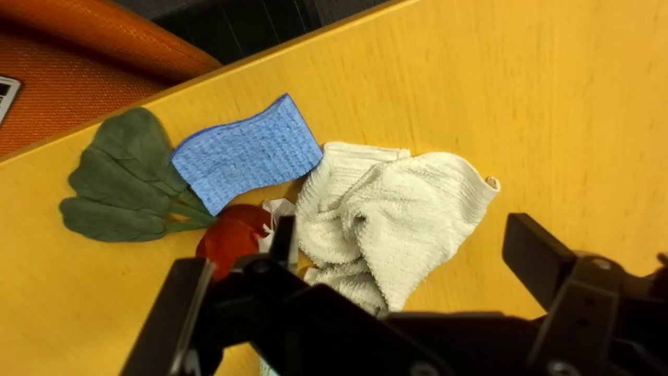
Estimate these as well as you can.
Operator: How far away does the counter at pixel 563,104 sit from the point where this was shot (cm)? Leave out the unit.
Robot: 36.9
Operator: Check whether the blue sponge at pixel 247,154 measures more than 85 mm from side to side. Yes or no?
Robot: no
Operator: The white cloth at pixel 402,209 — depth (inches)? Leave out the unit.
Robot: 13.7
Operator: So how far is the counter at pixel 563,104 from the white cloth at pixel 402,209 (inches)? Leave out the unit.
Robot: 7.4
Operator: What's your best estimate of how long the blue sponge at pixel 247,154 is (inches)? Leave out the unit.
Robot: 4.3
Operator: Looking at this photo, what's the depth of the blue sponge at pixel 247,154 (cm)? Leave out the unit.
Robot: 31.2
